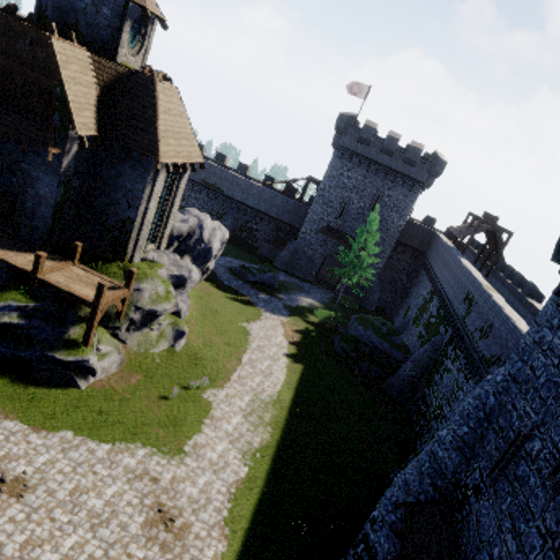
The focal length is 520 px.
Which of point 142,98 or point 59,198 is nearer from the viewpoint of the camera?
point 59,198

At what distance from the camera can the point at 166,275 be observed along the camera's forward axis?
3072 centimetres

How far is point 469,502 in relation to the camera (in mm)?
14266

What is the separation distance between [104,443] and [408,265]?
46553mm

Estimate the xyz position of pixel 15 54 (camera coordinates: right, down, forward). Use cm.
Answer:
(-1132, -940, 2398)

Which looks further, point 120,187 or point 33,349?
point 120,187

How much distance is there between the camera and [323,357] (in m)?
39.4

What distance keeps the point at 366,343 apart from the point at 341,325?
376 centimetres

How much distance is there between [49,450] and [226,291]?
26159 mm

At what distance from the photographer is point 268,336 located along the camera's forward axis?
38.7m

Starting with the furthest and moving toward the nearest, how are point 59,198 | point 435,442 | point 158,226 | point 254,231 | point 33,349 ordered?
point 254,231
point 158,226
point 59,198
point 33,349
point 435,442

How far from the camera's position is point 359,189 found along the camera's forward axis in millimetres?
57110

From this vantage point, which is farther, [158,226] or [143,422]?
[158,226]

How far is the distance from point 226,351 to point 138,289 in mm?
7960

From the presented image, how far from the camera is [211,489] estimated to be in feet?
66.6

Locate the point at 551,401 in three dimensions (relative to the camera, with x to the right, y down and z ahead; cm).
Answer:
(693, 315, 1298)

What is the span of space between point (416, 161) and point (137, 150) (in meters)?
35.4

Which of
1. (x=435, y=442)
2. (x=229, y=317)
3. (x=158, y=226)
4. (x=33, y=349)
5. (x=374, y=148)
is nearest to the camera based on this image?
(x=435, y=442)

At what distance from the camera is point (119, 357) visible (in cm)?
2513

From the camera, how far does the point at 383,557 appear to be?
16.9m

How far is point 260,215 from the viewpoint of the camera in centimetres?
6310

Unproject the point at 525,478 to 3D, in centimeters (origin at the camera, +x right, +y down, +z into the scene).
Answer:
(607, 491, 1226)

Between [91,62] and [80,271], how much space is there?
9849 millimetres
